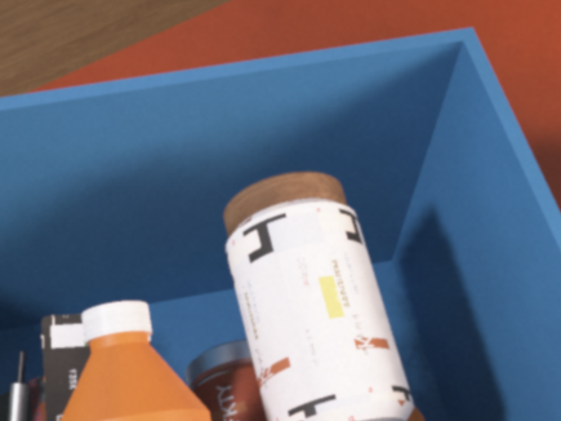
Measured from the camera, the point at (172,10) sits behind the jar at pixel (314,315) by 63.5 in.
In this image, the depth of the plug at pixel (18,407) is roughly 20.7 in.
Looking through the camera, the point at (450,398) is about 25.4 in away.
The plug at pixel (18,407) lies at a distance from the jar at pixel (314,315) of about 6.6 in.
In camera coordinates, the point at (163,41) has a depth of 32.2 in.
